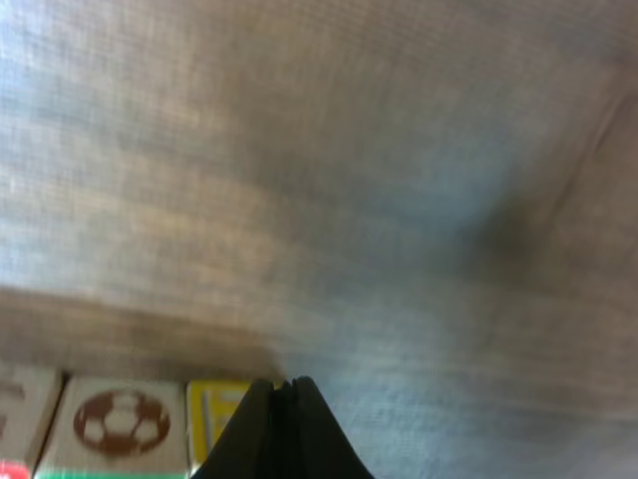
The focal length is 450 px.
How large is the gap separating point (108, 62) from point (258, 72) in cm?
3.1

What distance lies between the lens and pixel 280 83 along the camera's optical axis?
9.9cm

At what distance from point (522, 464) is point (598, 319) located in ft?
0.210

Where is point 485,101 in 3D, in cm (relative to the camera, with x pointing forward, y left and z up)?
(11.5, -4.1, 3.4)

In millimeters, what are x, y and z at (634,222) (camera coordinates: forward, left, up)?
(145, -97, 5)

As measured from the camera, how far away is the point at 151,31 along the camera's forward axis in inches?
3.45

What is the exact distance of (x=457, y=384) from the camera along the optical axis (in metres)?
0.149

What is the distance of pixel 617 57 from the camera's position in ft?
0.398

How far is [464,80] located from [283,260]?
0.204 ft

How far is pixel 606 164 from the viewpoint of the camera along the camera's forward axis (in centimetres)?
13.3

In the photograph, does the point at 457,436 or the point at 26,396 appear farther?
the point at 457,436

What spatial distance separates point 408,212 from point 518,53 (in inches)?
1.82

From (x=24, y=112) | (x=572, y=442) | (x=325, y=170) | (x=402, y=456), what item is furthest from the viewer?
(x=572, y=442)

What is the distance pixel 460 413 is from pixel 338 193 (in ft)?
0.305

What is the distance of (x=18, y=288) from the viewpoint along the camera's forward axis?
9.8 cm

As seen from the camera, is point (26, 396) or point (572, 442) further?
point (572, 442)

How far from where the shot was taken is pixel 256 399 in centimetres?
8.0

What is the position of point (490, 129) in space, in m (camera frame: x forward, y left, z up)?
(0.118, -0.044, 0.028)

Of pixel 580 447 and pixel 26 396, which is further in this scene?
pixel 580 447

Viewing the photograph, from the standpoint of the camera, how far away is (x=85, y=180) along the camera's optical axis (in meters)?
0.094

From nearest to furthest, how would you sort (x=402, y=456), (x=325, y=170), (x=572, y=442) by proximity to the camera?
(x=325, y=170)
(x=402, y=456)
(x=572, y=442)

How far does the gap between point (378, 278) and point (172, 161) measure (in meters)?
0.063

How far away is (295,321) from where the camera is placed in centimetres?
12.3
